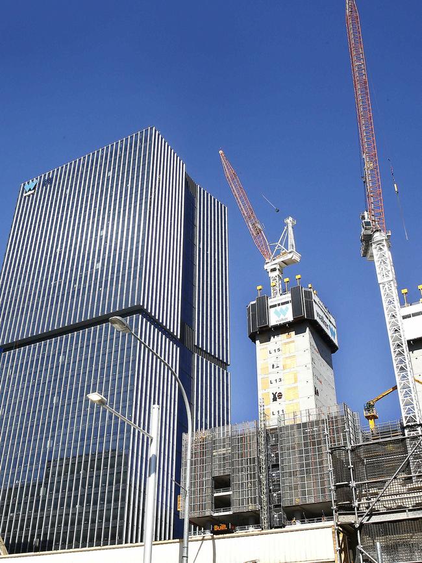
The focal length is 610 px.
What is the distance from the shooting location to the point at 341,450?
53.2 metres

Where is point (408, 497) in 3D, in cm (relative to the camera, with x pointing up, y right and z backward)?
(-1706, 1565, -4794)

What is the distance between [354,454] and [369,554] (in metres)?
8.96

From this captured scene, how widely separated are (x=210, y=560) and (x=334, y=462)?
54.5ft

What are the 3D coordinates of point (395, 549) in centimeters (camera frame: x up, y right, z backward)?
(-2075, 1429, -4688)

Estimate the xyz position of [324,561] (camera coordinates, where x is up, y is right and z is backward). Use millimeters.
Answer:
(-25366, 10270, -54906)

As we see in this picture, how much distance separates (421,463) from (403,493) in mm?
31243

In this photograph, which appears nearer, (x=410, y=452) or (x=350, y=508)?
(x=410, y=452)

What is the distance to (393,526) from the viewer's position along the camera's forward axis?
47.7m

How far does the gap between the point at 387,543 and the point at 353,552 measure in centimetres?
1090

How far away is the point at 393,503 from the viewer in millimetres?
50938

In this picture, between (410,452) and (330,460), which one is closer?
(410,452)

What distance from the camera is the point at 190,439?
3105 cm

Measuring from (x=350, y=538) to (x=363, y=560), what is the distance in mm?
7735

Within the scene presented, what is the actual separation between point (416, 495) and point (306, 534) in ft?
41.9

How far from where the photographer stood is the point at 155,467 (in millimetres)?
29766

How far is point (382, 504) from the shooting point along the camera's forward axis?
1981 inches

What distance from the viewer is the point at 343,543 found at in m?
54.7

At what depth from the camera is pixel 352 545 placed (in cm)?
5659

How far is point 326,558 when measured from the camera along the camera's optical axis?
55.0 m
